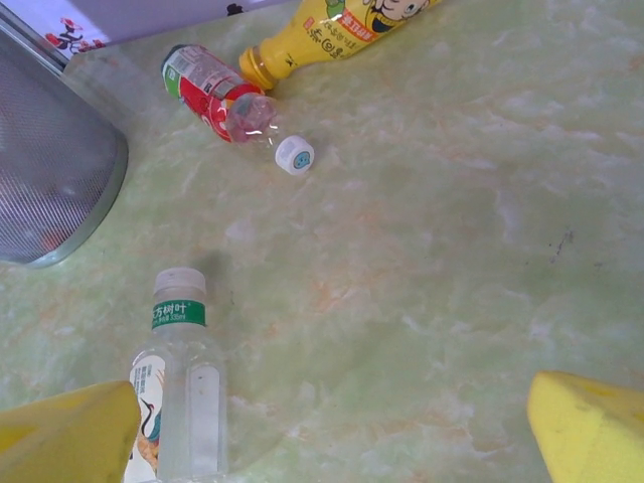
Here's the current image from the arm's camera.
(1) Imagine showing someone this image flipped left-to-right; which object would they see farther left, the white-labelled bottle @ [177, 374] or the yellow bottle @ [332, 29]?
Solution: the yellow bottle
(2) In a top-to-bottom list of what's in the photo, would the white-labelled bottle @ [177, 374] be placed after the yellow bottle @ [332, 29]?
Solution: yes
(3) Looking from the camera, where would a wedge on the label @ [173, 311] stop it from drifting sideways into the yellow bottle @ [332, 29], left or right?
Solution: right
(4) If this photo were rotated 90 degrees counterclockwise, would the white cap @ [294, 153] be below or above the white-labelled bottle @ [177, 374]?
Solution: above
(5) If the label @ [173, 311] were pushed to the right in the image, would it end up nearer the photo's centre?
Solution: yes
